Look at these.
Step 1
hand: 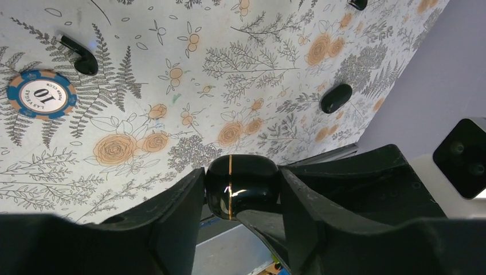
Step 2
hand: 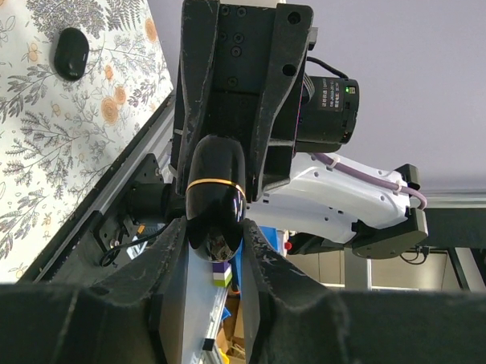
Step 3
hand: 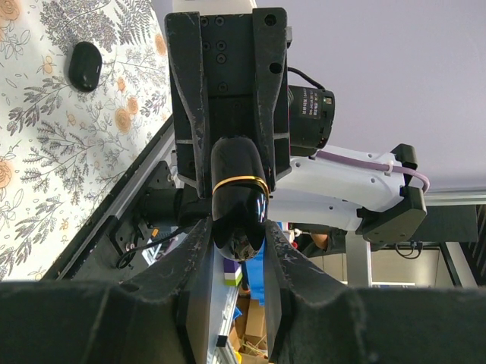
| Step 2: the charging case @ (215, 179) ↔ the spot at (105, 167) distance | 16 in. |
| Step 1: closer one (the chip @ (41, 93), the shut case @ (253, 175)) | The shut case. |
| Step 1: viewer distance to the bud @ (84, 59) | 7 in. |
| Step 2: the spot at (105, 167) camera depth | 19 in. |
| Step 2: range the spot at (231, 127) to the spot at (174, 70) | 22 in. |
